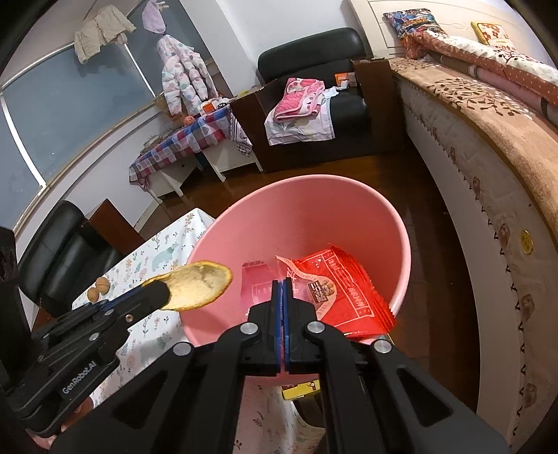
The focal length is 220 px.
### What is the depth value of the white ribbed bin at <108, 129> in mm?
I'd need a view that shows the white ribbed bin, and this one doesn't.

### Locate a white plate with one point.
I'd need a view that shows the white plate, and this one doesn't.

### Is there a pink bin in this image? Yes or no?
yes

